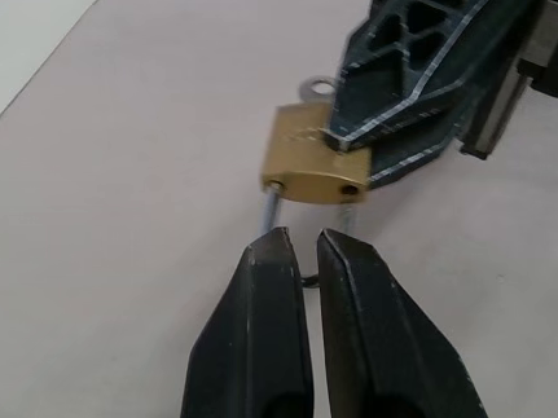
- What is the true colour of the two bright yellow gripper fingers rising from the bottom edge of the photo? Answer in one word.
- Black
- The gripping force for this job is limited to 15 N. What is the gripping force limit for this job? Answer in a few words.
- 15 N
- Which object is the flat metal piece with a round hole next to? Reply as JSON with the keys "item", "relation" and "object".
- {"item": "flat metal piece with a round hole", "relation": "next to", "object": "padlock"}
- Compute the depth of the brass padlock at (312, 167) in camera coordinates.
- 0.103 m
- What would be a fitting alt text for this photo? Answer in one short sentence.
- Dark robot grippers hold a brass padlock over a pale surface.
